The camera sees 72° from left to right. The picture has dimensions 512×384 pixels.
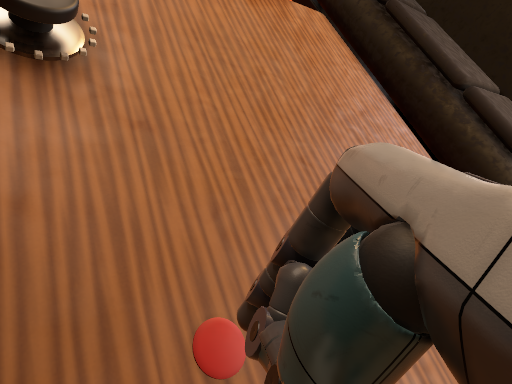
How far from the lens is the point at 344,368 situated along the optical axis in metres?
0.095

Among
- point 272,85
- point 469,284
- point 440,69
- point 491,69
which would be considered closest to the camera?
point 469,284

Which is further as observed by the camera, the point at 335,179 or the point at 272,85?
the point at 272,85

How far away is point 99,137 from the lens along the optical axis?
292 mm

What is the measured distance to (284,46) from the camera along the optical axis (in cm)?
59.4

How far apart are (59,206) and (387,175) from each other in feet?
0.724

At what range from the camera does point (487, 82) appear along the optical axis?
2.477 meters

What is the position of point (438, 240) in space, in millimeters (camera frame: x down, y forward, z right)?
(11, 82, 43)

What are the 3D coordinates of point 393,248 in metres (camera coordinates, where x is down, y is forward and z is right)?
(0.015, 0.090, 0.035)

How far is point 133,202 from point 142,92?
0.134 m

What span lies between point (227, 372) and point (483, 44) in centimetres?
335.9

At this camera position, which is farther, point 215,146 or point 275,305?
point 215,146

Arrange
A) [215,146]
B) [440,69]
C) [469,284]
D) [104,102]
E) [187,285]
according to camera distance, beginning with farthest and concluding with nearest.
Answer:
[440,69] > [215,146] > [104,102] > [187,285] > [469,284]

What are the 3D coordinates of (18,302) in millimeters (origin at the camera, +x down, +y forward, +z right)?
(63, 198, -135)

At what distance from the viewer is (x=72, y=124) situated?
0.939ft

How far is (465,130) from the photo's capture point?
2.142 m

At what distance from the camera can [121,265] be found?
0.240 m

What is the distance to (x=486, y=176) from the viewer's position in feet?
6.704

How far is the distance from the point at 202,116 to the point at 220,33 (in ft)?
0.644

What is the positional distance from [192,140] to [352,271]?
27.7 centimetres

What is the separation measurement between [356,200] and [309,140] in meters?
0.343

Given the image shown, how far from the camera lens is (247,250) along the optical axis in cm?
30.2

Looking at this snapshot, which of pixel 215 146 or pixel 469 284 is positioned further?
pixel 215 146
